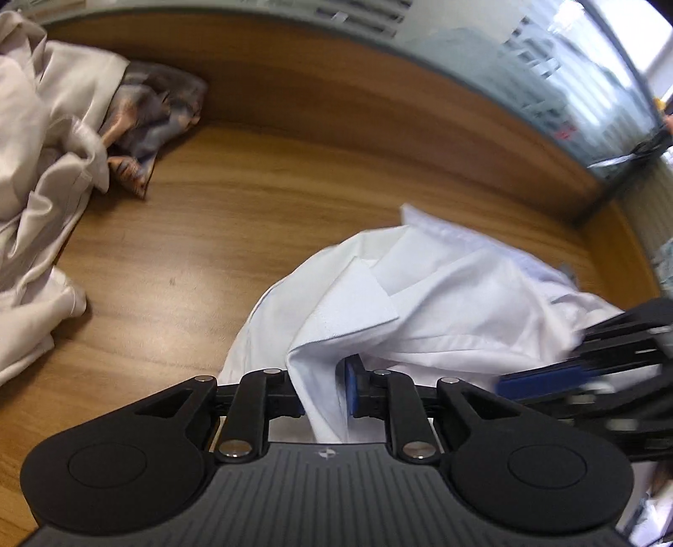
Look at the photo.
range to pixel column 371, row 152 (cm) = 40
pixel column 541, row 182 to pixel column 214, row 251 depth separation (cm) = 20
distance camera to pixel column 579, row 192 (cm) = 47
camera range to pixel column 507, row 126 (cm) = 36
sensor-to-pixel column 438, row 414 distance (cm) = 9
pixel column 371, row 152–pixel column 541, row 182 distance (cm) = 34
